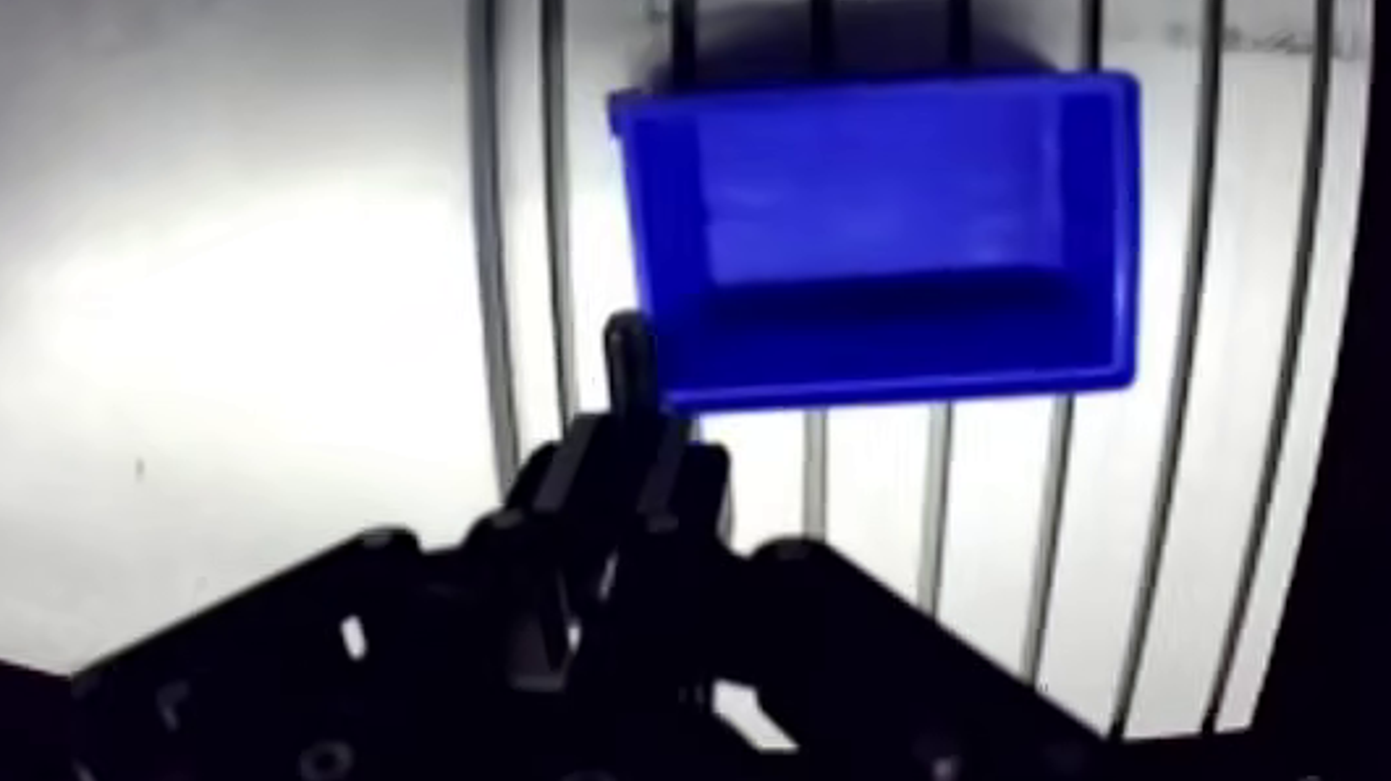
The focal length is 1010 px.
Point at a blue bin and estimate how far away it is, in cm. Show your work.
Location: (889, 224)
Edges: (636, 254), (1138, 230)
Apparent size = sqrt((1138 - 636)**2 + (254 - 230)**2) = 503 px
Physical size ~ 16.8 cm
Depth = focal length * physical size / apparent size = 1010 * 16.8 / 503 = 33.7 cm
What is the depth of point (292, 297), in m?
0.37
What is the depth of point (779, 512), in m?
0.41
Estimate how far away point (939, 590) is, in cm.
43.0
